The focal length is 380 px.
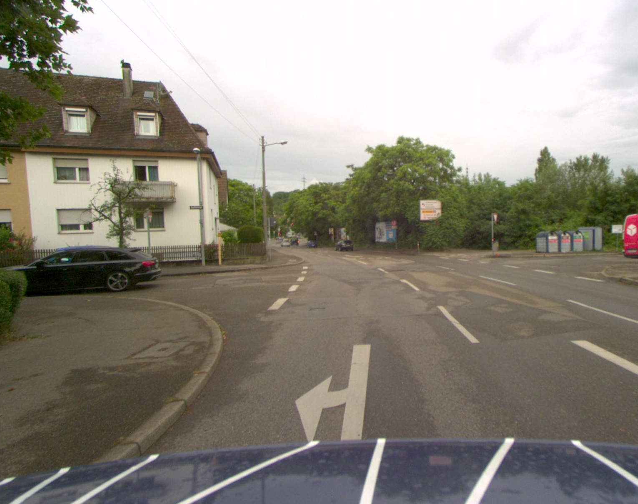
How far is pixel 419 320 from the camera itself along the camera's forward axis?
299 inches

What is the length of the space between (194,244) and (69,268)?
1213cm

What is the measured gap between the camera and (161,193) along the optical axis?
2398 cm

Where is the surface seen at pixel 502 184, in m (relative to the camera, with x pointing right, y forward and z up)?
(22.93, 43.60, 8.38)

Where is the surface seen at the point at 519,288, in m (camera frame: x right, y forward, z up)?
(6.56, 11.32, -1.18)

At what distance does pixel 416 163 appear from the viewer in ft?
114

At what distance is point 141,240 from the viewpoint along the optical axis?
81.8 ft

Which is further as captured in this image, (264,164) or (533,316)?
(264,164)

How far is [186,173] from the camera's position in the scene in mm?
25077

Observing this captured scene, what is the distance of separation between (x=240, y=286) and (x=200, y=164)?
521 inches

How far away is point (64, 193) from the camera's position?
2415 centimetres

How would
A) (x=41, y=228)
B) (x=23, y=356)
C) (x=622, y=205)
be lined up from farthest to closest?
(x=622, y=205)
(x=41, y=228)
(x=23, y=356)

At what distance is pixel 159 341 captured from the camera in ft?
22.4

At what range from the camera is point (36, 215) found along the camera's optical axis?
78.8 ft

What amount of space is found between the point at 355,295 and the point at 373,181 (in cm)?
2716

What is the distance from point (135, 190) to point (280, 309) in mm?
17420

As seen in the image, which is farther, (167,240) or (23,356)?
(167,240)

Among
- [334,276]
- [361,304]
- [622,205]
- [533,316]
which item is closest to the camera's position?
[533,316]

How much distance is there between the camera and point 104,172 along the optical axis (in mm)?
24377

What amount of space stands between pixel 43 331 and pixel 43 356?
78.8 inches

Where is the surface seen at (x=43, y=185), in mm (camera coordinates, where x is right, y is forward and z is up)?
(-14777, 23969, 3653)

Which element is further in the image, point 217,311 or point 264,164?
point 264,164

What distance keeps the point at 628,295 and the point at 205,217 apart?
22.6 metres
